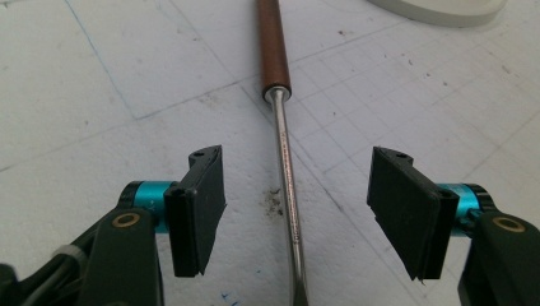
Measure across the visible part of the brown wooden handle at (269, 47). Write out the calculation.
Actual size ≈ 1.5 cm
Opposite edges: (261, 48), (284, 46)
Size in the image = √((284 - 261)² + (48 - 46)²) = 23 px
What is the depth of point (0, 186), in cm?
12.0
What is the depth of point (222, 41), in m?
0.196
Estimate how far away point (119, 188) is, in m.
0.127
